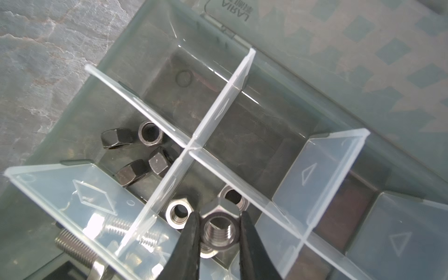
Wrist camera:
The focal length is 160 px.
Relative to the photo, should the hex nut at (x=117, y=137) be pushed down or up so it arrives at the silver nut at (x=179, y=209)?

Down.

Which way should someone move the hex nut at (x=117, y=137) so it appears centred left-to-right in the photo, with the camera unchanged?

Right.

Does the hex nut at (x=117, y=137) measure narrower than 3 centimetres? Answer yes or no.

Yes.

